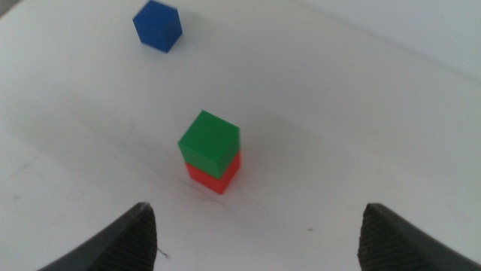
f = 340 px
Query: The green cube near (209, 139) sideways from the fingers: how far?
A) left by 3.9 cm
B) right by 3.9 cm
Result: A
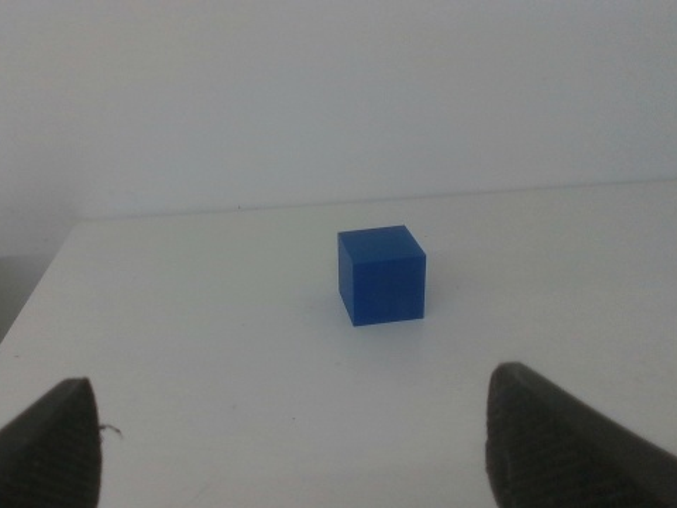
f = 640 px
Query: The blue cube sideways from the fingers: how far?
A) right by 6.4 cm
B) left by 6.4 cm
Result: A
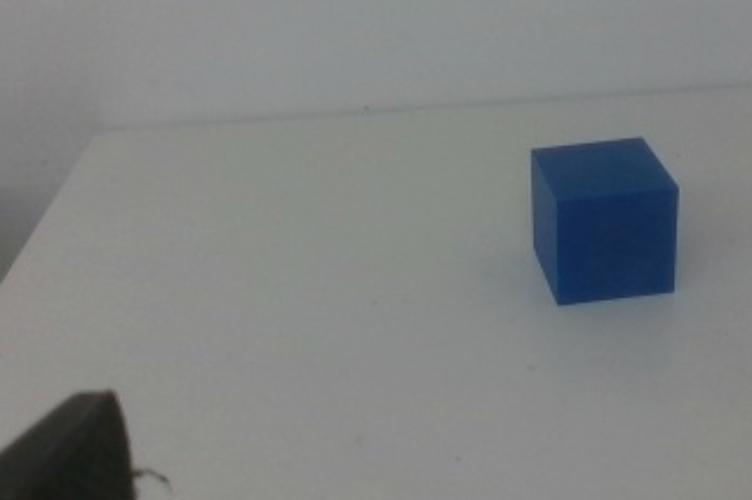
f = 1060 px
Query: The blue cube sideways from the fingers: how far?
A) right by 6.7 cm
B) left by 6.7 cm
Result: A
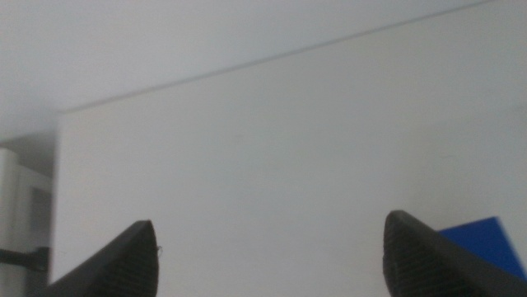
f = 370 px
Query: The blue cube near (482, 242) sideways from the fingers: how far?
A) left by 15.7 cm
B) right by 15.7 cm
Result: B
